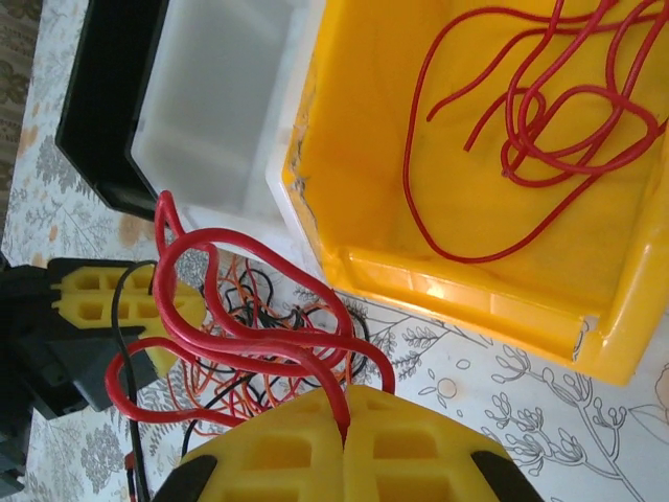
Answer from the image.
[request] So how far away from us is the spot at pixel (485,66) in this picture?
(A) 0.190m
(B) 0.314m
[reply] (A) 0.190m
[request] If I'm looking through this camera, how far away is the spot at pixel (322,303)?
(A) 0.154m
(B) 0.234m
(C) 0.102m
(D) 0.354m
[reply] (B) 0.234m
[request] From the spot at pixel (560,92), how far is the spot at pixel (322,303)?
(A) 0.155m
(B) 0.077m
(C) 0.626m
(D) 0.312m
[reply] (A) 0.155m
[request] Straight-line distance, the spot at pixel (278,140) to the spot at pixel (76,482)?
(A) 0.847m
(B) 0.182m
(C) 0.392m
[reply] (C) 0.392m
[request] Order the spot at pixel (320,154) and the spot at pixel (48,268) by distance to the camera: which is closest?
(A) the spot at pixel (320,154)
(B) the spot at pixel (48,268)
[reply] (A) the spot at pixel (320,154)
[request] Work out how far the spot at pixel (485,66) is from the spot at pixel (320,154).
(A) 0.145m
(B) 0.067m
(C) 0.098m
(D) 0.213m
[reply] (C) 0.098m
